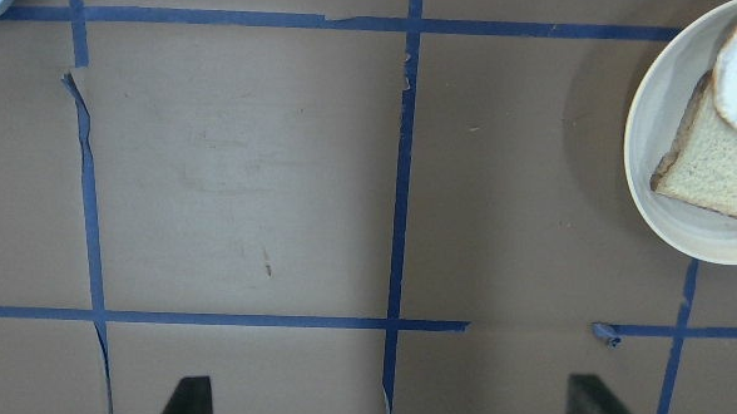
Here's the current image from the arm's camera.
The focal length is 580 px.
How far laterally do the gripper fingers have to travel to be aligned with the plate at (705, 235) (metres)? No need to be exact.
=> Right: 0.27 metres
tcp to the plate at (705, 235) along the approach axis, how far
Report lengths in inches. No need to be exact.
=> 11 inches
